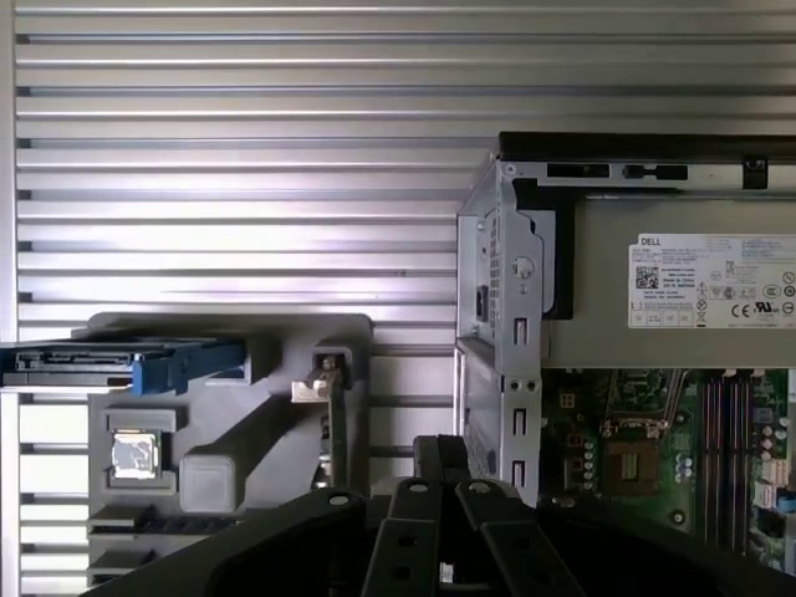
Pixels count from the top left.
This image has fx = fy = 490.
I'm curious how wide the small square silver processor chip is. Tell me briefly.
Looks like 1.4 in.
